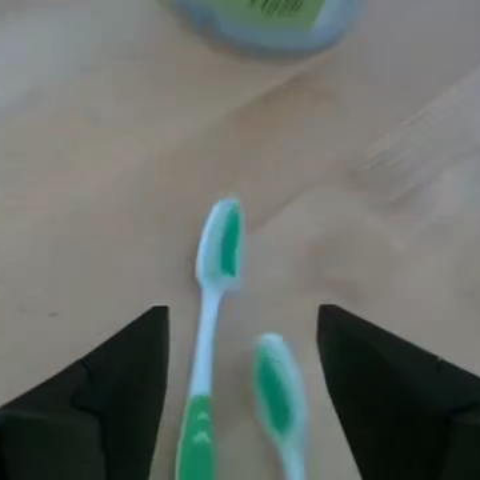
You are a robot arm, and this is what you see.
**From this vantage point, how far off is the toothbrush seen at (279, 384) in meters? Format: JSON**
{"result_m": 0.144}

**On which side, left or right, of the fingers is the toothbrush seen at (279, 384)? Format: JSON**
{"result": "right"}

